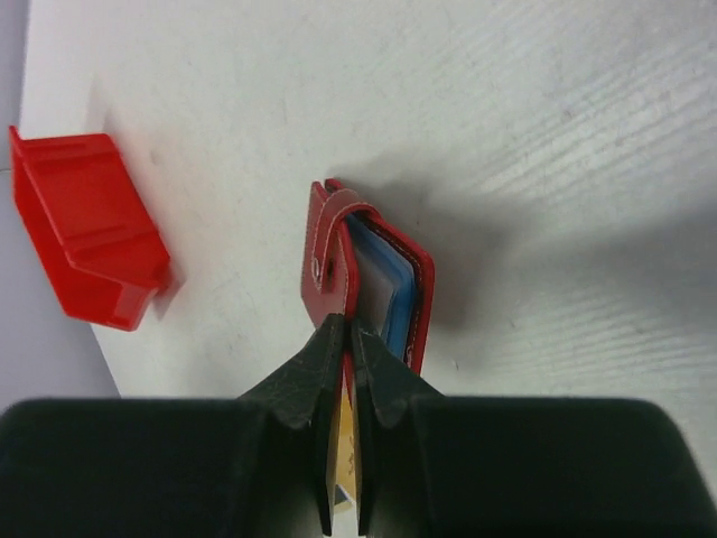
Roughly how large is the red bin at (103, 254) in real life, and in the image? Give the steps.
True span ≈ 19.1 cm
Opposite edges: (50, 138), (136, 326)
Span in pixels = √((136 - 50)² + (326 - 138)²) = 207 px
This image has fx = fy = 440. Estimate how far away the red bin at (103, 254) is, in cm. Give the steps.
Depth = focal length × true span / span in pixels = 440 × 19.1 / 207 = 40.6 cm
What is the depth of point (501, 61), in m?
0.153
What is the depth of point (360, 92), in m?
0.201
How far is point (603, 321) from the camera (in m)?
0.154
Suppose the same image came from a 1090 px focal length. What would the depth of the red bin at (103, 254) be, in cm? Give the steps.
Depth = focal length × true span / span in pixels = 1090 × 19.1 / 207 = 100.6 cm
